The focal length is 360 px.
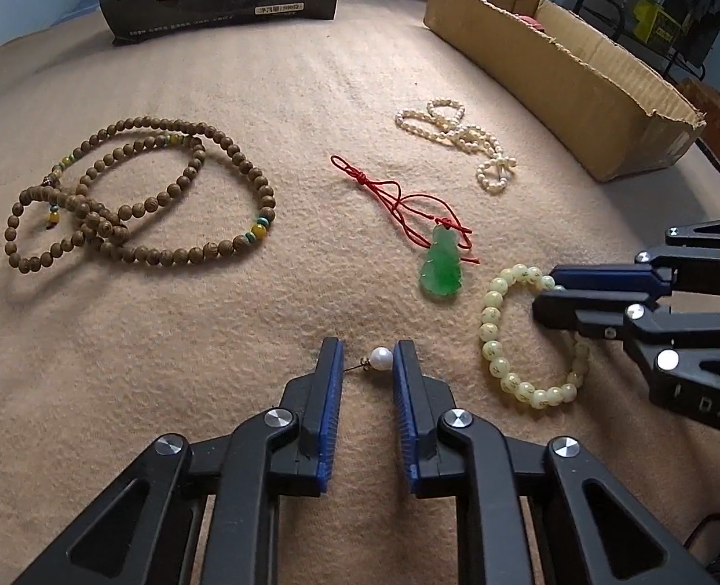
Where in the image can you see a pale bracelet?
(497, 346)

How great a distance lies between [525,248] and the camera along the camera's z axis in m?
0.156

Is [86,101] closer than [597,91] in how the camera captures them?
No

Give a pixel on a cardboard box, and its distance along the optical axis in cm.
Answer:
[567,68], 16.4 cm

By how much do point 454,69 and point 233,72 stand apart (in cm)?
17.0

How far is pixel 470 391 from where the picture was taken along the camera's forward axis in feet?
0.404

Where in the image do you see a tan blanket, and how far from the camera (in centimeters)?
(75,387), 10.0 centimeters

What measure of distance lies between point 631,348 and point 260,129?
19.8 centimetres

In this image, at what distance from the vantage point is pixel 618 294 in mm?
111

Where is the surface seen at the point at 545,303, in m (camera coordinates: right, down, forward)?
(0.077, 0.006, 0.134)

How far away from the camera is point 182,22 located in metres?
0.228

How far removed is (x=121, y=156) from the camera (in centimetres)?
14.9

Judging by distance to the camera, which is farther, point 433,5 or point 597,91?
point 433,5

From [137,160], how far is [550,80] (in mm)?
260

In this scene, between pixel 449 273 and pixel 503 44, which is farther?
pixel 503 44

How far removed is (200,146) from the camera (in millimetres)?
156

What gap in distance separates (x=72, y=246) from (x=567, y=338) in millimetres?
221

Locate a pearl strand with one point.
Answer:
[457,138]

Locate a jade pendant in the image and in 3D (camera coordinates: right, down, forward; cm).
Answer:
(442, 265), at (3.4, -1.1, 14.2)

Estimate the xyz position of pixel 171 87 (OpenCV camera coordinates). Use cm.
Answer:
(-13.0, -13.5, 18.7)

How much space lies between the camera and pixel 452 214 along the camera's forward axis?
0.158 m

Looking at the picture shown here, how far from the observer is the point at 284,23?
0.825ft
